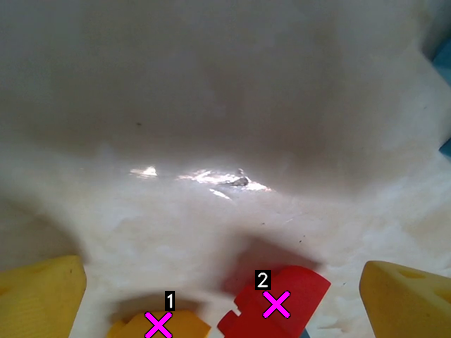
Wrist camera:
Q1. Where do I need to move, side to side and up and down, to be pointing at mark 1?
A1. About 2.7 centimeters left and 3.6 centimeters down.

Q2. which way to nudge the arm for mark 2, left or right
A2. Mark 2? right.

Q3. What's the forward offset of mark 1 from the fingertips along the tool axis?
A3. 0.5 centimeters in the pointing direction.

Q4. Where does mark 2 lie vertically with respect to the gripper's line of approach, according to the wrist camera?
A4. Jog 1.6 centimeters down.

